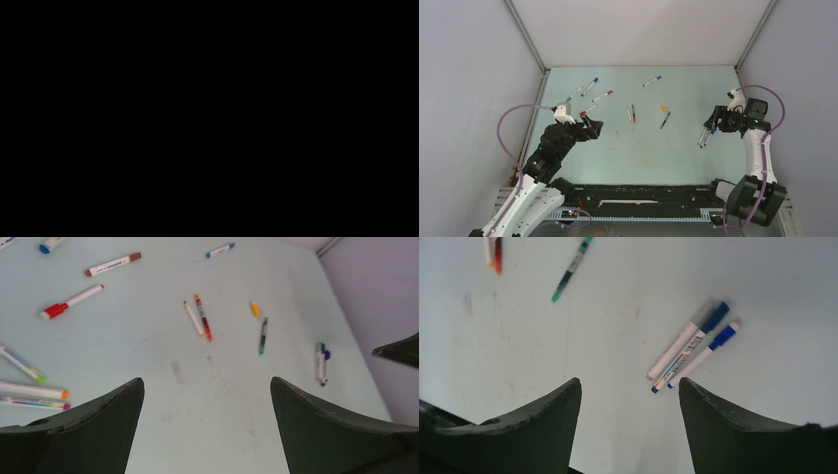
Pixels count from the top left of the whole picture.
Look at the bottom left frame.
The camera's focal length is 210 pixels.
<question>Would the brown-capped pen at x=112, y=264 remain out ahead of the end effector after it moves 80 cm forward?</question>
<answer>no</answer>
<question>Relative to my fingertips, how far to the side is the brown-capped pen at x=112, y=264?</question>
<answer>Should be 186 mm to the left.</answer>
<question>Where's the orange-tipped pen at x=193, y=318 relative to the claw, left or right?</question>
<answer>Left for the orange-tipped pen at x=193, y=318.</answer>
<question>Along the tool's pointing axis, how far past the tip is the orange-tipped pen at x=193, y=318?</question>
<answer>267 mm more.</answer>
